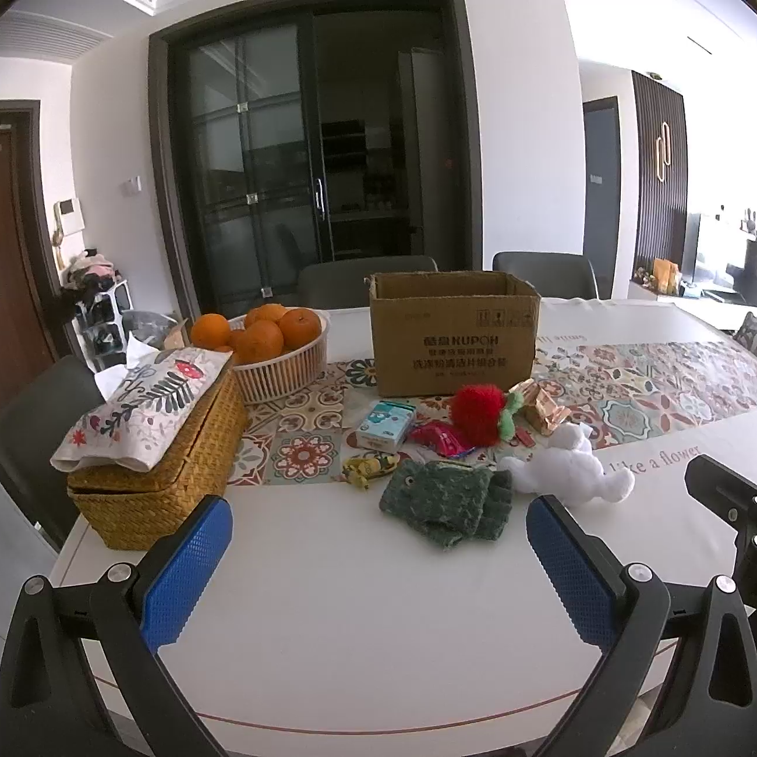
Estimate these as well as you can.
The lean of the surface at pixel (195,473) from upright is 3°.
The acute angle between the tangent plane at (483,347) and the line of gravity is 1°.
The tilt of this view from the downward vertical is 60°.
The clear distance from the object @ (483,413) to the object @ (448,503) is 0.061 m.
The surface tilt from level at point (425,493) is 25°.
